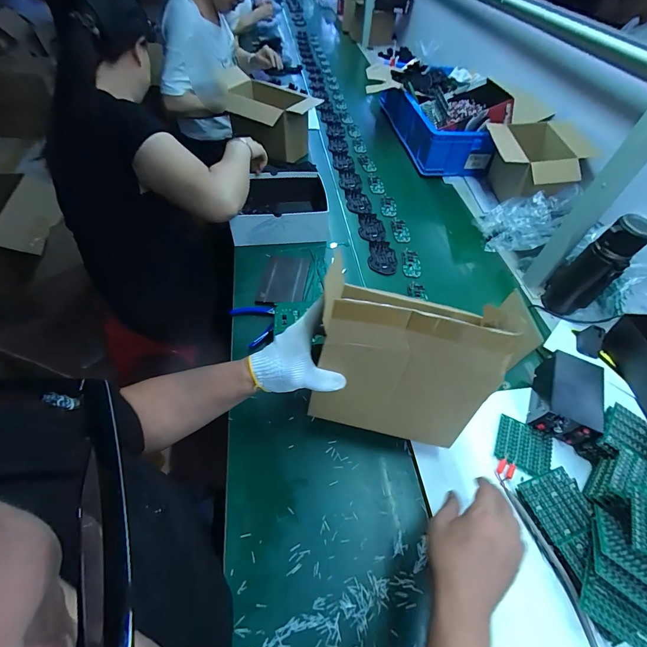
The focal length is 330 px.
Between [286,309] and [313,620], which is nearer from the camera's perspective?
[313,620]

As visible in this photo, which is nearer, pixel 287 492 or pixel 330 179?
pixel 287 492

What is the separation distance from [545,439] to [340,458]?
349 millimetres

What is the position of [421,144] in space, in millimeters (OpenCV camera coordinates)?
(331, -600, 1117)

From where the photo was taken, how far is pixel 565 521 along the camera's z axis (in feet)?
1.501

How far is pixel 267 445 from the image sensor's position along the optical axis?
534 mm

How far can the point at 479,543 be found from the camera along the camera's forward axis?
336 mm

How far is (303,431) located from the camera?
1.818 ft

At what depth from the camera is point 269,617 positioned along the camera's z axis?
1.351 feet

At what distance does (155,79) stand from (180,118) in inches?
11.22

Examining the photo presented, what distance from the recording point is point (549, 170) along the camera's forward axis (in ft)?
2.813

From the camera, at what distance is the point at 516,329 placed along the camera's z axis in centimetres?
37.3

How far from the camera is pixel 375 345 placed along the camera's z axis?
40.5 cm

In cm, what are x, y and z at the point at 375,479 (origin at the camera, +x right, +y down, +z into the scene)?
(8.2, 24.6, 51.6)

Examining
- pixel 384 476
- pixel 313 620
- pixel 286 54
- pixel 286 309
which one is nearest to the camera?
pixel 313 620

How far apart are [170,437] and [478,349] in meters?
0.428

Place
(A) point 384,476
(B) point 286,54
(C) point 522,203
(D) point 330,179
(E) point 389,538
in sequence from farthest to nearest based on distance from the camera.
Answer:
(B) point 286,54, (D) point 330,179, (C) point 522,203, (A) point 384,476, (E) point 389,538

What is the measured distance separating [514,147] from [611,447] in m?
0.978

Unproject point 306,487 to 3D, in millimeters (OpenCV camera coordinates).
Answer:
(-26, 250, 501)

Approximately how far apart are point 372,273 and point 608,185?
0.477m

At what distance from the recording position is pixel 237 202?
2.018 feet

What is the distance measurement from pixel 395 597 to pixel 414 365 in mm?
307
